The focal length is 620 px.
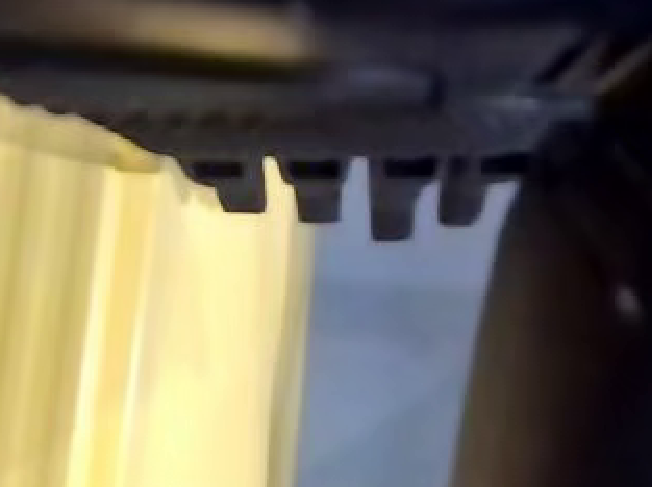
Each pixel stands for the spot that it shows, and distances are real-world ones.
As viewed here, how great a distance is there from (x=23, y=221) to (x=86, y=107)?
0.082m

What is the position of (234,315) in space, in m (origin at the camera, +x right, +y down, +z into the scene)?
(-0.033, 0.026, 0.227)

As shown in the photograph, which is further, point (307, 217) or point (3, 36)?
point (307, 217)

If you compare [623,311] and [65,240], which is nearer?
[623,311]

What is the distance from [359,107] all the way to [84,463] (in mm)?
111

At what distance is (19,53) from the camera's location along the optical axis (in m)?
0.053

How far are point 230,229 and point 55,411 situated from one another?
0.089m

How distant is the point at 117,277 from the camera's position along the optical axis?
140mm

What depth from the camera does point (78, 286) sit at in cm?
13.4

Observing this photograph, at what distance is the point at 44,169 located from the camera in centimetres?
13.4

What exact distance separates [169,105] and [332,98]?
0.016 meters

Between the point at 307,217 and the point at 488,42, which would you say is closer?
the point at 488,42

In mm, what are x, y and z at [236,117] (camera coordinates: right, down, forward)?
(-9, -13, 65)

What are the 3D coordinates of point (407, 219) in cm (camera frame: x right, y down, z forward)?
(1.6, -0.5, 12.4)

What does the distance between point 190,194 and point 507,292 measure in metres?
0.119

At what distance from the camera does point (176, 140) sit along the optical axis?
0.078 m

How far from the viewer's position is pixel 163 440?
166 millimetres

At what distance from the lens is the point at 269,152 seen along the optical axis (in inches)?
3.23

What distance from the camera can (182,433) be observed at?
0.600ft

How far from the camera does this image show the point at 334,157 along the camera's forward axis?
0.085 meters
